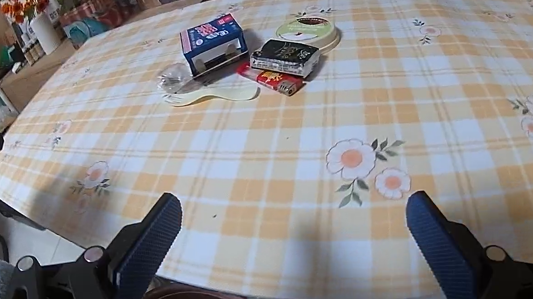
For grasp planning: is the width of the blue carton @ (212, 42) less than 10 centimetres? (Y/N) Answer: Y
Which direction, right or left, gets the round pale lid over to the blue carton @ (212, 42)? Answer: left
i want the pale plastic fork @ (237, 92) where the round pale lid @ (306, 31) is. how far left/right, up/down and forward/back in camera terms? (Unit: cm) Roughly is fine. Positive means right and down and forward. Answer: (8, -8, 4)
Express, in the camera's frame, the shift needed to bring the blue carton @ (212, 42) to the location of the red lighter @ (269, 80): left/right, up/down, forward/back. (Unit: cm) Roughly is fine. Positive means right and down and forward. Answer: (7, 5, -3)
